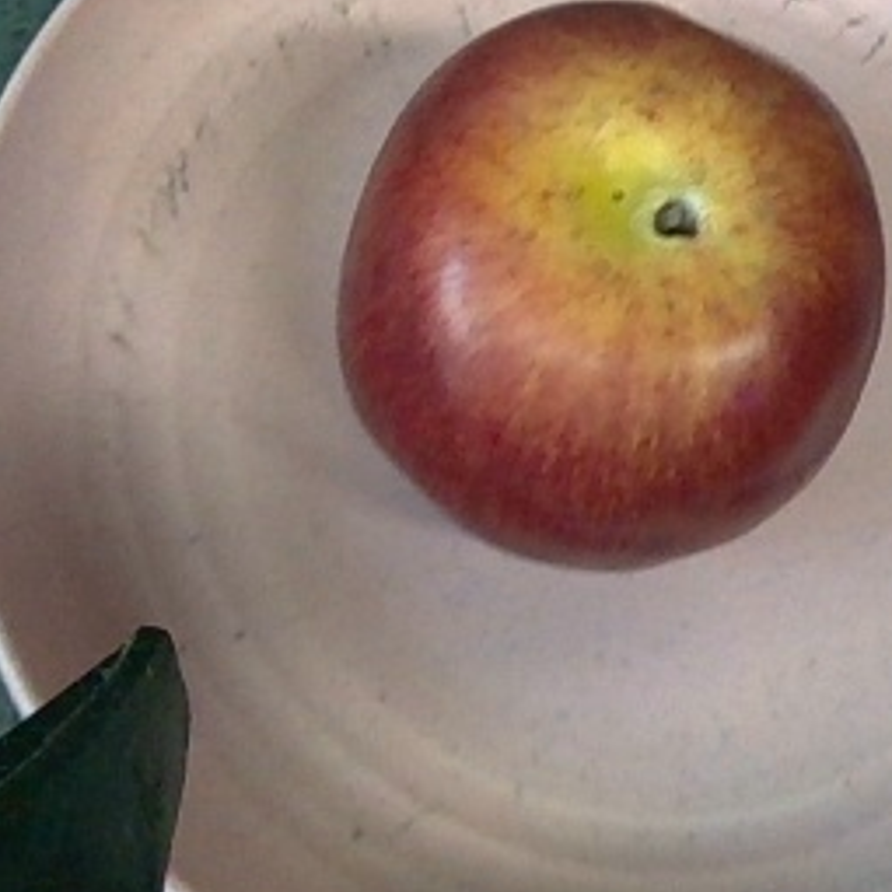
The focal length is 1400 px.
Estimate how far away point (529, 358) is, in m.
0.170
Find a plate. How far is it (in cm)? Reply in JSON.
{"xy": [767, 823], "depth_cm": 21.7}
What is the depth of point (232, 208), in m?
0.238
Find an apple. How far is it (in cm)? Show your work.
Location: (613, 281)
Endpoints: (495, 539), (730, 39)
Apparent size = √((730 − 495)² + (539 − 39)²) = 552 px
Real size ≈ 7.3 cm
Depth = focal length × real size ÷ apparent size = 1400 × 7.3 ÷ 552 = 18.5 cm
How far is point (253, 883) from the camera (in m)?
0.183
